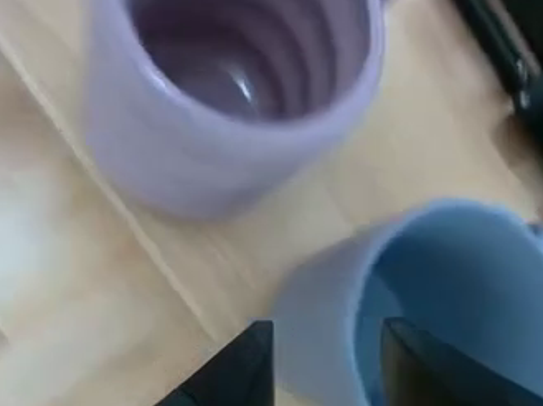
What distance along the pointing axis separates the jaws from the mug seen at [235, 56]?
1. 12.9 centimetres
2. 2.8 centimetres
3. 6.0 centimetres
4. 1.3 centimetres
1. 12.9 centimetres
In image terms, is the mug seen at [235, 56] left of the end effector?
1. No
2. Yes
2. Yes
